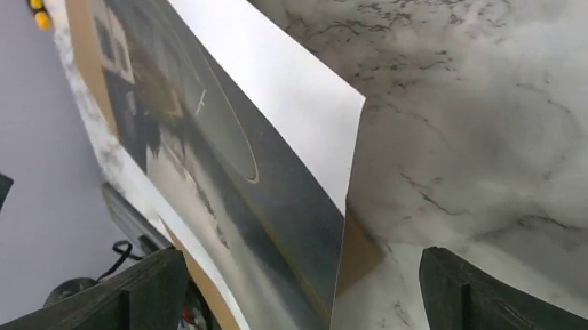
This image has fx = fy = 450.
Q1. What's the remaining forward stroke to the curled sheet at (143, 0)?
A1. ~202 millimetres

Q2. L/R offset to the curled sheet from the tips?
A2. Left 107 millimetres

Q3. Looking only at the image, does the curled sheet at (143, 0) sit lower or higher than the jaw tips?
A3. Higher

